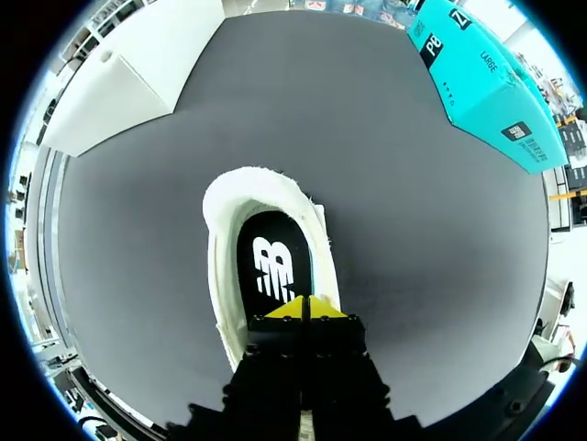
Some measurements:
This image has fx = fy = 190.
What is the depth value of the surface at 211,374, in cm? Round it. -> Roughly 18 centimetres
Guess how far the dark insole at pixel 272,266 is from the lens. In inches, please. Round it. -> Roughly 6 inches
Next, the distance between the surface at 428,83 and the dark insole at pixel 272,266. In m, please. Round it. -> Roughly 0.37 metres
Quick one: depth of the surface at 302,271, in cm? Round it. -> Roughly 15 centimetres
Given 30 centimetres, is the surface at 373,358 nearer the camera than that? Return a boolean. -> True
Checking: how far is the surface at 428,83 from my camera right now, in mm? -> Roughly 209 millimetres
